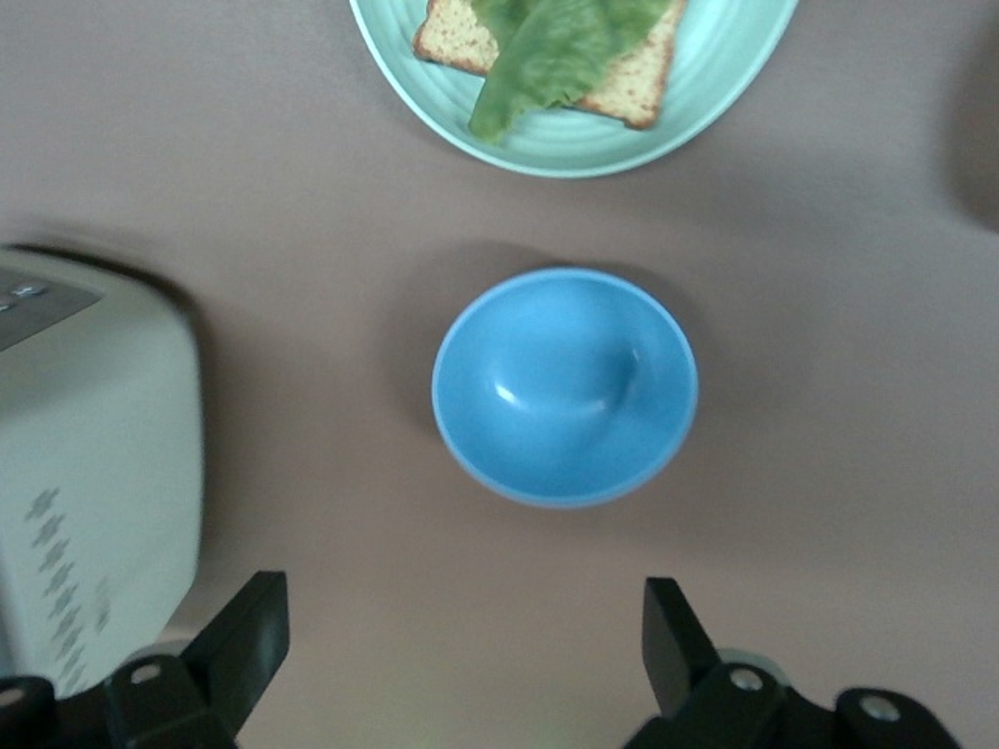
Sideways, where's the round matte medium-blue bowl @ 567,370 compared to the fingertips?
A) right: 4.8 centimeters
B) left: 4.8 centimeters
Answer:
A
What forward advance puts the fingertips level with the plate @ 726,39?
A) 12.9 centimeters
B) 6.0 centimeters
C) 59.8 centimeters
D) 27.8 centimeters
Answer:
A
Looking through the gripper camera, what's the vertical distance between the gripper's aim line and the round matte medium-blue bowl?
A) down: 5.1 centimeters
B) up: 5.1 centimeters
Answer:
B
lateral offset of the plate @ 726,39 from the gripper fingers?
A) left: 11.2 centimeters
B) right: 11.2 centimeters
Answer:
B
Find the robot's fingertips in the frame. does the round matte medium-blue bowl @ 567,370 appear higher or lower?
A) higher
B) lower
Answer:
A
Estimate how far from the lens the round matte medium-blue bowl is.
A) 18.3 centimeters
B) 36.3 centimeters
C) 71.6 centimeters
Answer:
B
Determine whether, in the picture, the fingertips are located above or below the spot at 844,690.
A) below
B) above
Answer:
B
